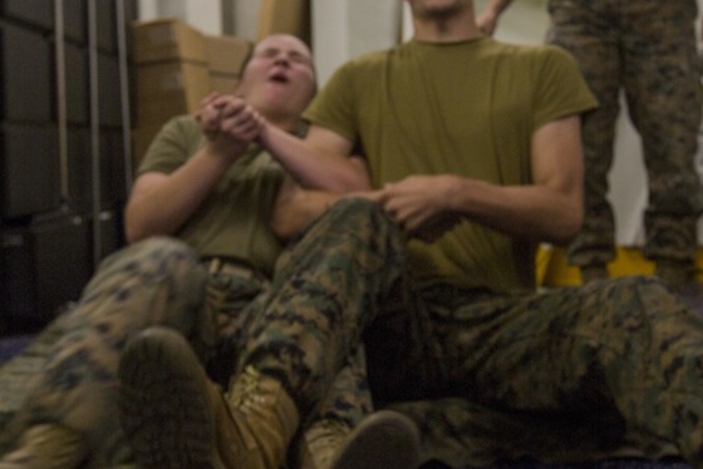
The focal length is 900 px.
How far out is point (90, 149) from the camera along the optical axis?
3.64 meters

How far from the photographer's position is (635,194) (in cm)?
395

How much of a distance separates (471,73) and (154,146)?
605mm

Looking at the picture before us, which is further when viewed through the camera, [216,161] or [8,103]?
[8,103]

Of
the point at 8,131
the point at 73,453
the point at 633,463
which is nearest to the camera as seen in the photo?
the point at 73,453

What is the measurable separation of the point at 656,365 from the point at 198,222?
0.85m

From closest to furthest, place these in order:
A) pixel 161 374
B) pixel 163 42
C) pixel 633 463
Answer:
pixel 161 374
pixel 633 463
pixel 163 42

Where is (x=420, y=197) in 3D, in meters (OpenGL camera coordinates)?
(0.10, 0.06, -1.33)

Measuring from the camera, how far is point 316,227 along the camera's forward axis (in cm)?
127

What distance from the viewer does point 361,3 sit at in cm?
524

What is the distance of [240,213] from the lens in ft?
5.28

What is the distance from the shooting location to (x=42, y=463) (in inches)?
41.1

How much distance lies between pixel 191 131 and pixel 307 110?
25 centimetres

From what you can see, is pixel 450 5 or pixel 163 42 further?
pixel 163 42

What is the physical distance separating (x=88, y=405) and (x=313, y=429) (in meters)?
0.28

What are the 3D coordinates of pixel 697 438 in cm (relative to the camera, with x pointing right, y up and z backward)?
(39, -23, -102)

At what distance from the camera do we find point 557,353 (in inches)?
51.1

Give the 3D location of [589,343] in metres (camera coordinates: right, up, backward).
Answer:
(0.33, -0.15, -1.23)

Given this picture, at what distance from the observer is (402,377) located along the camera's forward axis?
1447 mm

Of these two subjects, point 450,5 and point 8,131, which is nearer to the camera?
point 450,5

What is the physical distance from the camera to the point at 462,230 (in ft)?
4.89

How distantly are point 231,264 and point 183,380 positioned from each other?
27.0 inches

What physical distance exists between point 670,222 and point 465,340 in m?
1.12
